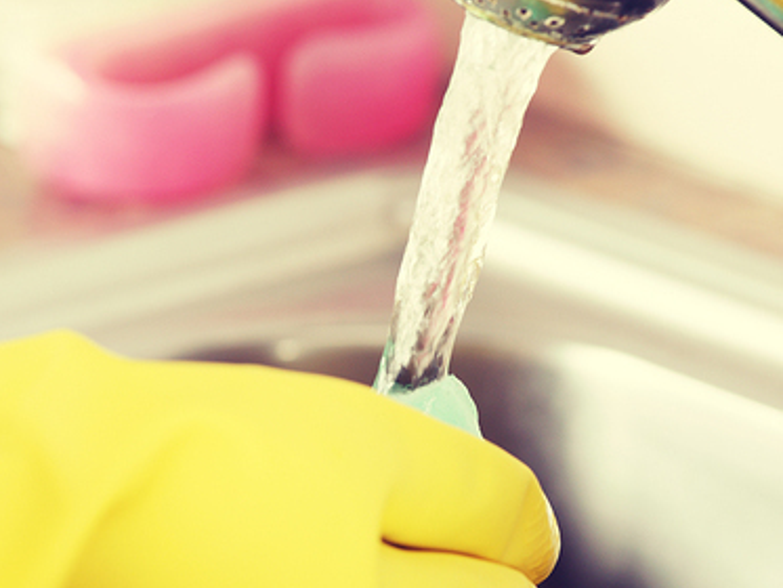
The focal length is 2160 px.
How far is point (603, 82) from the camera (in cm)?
69.1
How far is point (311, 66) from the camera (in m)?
0.660
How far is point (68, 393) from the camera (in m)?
0.377
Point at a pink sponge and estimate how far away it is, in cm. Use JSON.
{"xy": [234, 89], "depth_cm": 64.3}
